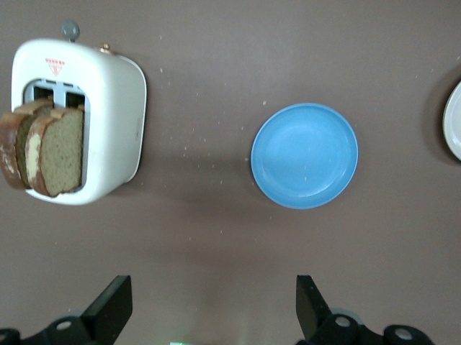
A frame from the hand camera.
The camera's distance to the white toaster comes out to 0.36 metres.
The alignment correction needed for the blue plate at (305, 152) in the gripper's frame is 0.15 metres right and 0.07 metres up.
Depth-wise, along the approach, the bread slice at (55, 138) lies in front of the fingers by 0.17 metres.
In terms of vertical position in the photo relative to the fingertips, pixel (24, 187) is further up.
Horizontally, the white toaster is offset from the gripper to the left.
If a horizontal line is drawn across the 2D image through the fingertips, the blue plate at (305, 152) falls above it.
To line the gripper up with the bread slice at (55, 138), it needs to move 0.20 metres left.
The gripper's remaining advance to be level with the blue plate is 0.38 metres.
